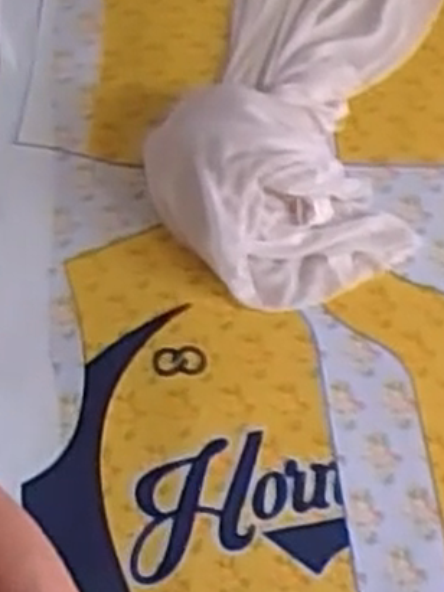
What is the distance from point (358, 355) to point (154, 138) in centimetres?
26.2

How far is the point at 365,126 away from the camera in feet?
3.190

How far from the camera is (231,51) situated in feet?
3.331

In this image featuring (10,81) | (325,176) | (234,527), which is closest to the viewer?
(234,527)

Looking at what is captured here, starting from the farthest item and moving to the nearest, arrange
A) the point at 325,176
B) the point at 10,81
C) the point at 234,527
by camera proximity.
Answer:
the point at 10,81, the point at 325,176, the point at 234,527

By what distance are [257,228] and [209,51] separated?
225 millimetres

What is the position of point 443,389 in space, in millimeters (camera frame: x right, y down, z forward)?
(176, 74, 872)

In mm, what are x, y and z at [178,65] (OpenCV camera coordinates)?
(-42, -219, 999)

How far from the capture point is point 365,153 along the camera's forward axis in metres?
0.963

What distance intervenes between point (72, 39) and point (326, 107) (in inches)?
10.18

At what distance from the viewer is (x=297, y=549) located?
797mm

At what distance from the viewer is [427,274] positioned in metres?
0.919

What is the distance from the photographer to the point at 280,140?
2.921 feet

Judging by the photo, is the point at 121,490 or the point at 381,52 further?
the point at 381,52

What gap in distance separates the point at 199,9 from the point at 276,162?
25.9cm

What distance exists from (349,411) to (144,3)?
0.457 meters

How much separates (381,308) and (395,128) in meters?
0.187

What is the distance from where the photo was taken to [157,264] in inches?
35.50

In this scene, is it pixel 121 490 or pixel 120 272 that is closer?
pixel 121 490

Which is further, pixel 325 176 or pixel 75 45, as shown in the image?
pixel 75 45

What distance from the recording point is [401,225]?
0.926 meters

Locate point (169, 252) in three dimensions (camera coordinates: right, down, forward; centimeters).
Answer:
(-4.5, -3.7, 90.4)

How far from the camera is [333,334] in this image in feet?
2.911
